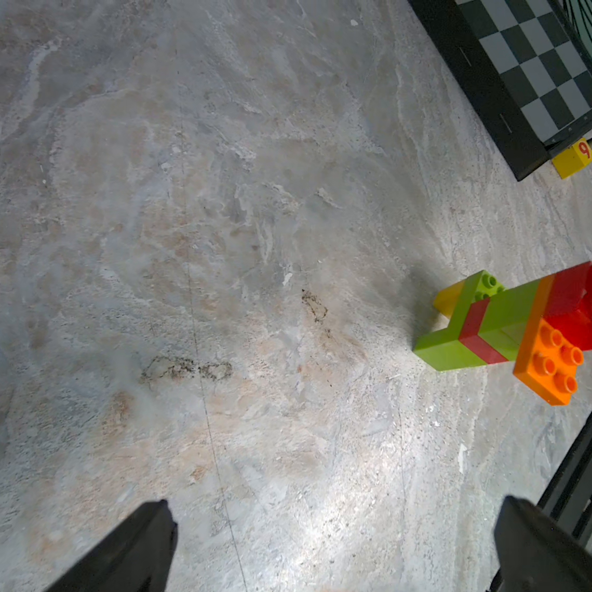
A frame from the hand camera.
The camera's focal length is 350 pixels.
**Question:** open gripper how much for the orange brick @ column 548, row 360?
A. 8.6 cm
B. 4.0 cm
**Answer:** B

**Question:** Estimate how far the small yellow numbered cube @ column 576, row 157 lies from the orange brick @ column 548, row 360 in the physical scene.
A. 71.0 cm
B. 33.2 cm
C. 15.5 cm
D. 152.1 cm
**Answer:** B

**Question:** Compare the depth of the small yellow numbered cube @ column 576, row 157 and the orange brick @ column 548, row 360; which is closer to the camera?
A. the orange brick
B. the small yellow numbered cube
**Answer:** A

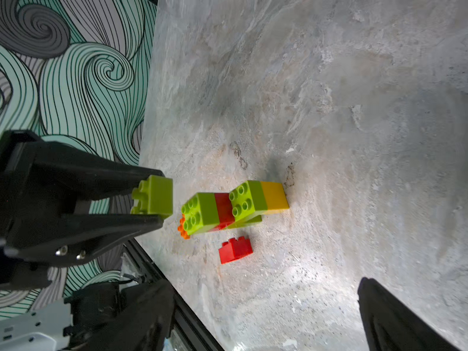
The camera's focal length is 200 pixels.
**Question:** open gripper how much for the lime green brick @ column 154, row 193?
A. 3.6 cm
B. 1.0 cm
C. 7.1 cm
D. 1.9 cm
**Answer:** A

